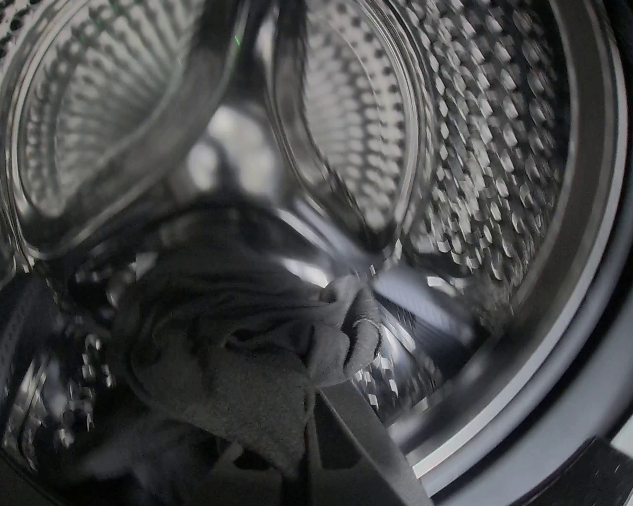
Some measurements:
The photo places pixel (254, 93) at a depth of 14.9 centimeters.
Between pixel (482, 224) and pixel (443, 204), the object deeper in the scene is pixel (443, 204).
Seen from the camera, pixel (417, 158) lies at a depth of 28.0 centimeters.
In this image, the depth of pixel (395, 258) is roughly 31.8 centimeters.
